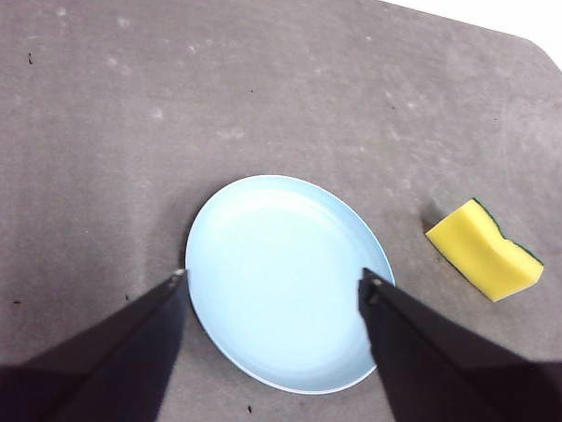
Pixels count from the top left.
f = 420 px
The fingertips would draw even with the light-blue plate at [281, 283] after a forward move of 220 mm.
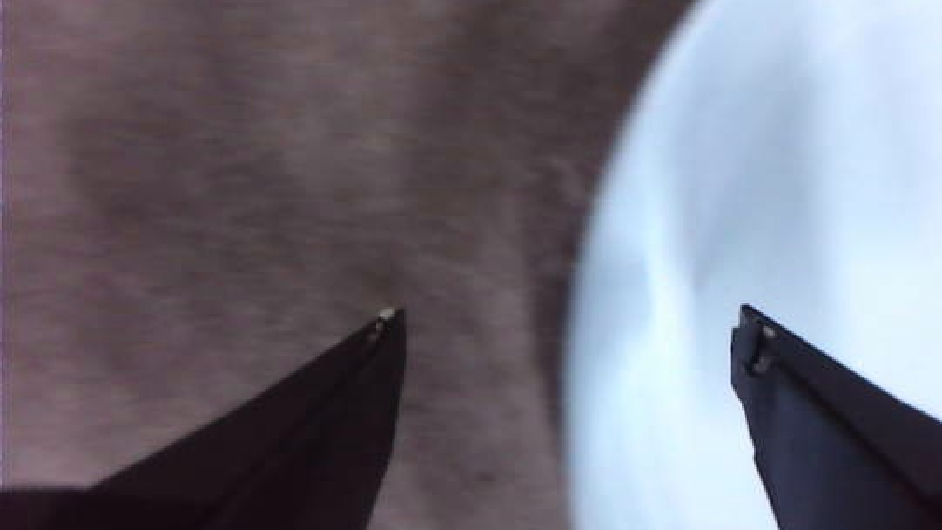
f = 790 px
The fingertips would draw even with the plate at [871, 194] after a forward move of 37 mm.
